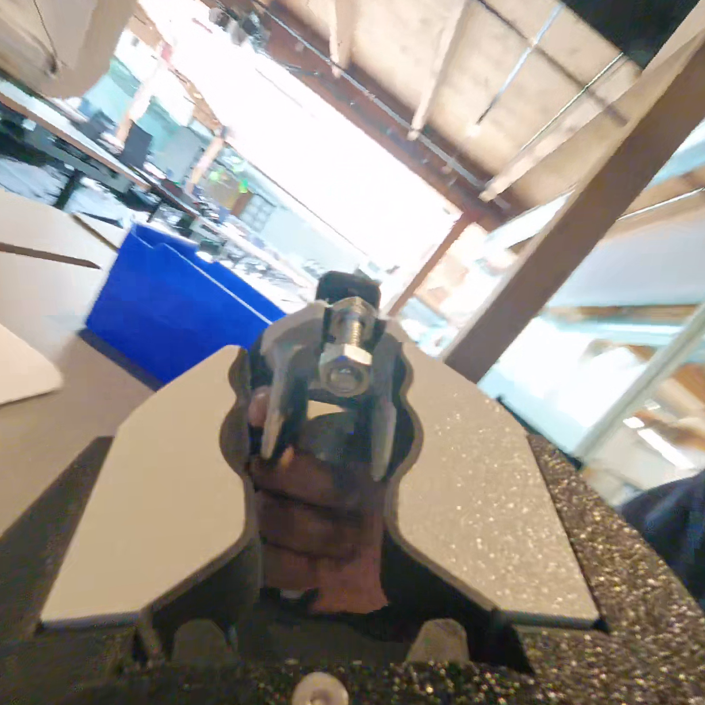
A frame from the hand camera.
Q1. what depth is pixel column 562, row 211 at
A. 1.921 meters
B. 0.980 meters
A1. A

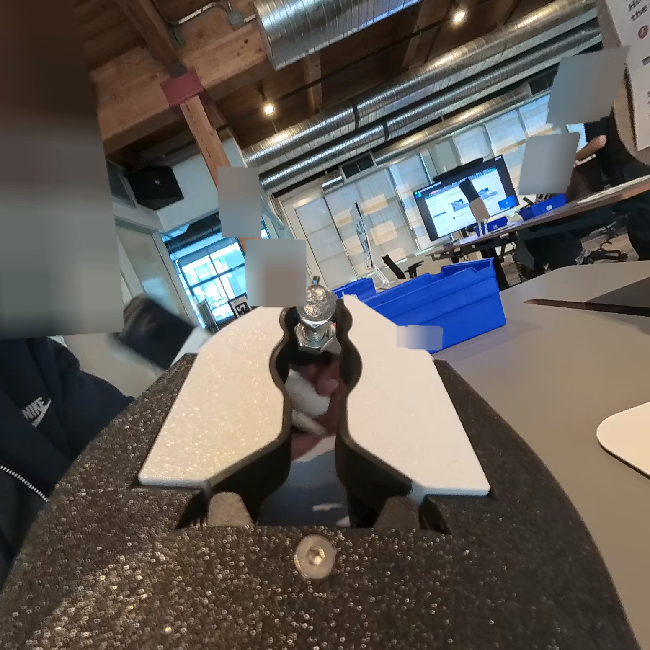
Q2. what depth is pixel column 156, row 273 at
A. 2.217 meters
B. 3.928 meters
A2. B

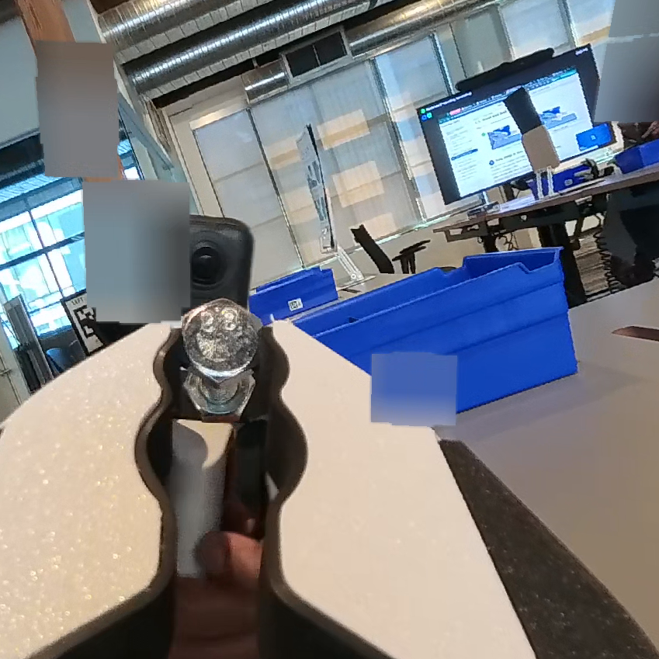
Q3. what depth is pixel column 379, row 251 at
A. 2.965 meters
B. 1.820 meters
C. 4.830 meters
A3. C

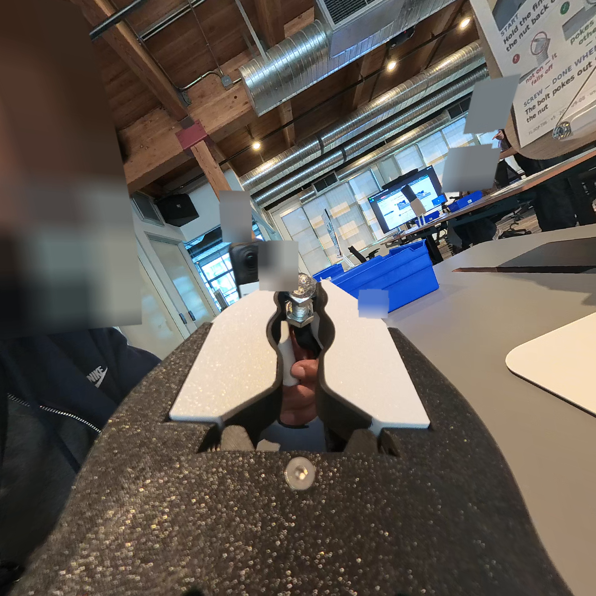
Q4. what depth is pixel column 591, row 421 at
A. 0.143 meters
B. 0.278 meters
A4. A

